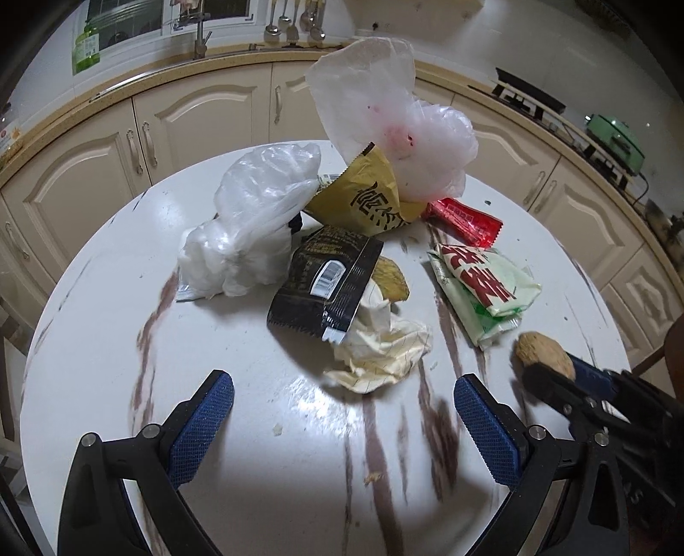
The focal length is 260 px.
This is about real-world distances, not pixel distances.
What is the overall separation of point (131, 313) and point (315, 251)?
5.27 inches

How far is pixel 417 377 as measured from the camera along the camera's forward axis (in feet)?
0.499

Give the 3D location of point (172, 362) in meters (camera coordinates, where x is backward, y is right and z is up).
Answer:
(-0.134, -0.099, -0.034)

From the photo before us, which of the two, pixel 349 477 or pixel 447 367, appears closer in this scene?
pixel 349 477

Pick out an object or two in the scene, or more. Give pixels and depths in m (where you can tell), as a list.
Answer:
- clear bag (252, 231)
- crumpled tissue (381, 351): 0.119 m
- black wrapper (325, 282): 0.127 m
- red wrapper (464, 220): 0.227 m
- green packet (483, 287): 0.154 m
- white bag (385, 116)

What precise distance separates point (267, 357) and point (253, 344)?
1.2 cm

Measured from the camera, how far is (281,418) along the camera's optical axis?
129 mm

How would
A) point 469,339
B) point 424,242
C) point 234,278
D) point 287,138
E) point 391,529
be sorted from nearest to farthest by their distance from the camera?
1. point 391,529
2. point 234,278
3. point 469,339
4. point 424,242
5. point 287,138

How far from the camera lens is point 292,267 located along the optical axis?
0.478ft

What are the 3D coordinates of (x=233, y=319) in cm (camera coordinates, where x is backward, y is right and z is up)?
(-15.7, -6.6, -0.9)

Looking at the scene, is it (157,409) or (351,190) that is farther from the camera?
(351,190)

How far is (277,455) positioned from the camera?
117 millimetres

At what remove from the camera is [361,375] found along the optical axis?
0.418 feet

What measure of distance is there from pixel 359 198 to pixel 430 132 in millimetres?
79

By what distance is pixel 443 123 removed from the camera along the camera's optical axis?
0.159 metres

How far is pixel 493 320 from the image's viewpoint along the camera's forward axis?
153 mm

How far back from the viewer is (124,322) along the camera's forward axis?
5.56 inches

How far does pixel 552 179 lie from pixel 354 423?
0.965 meters
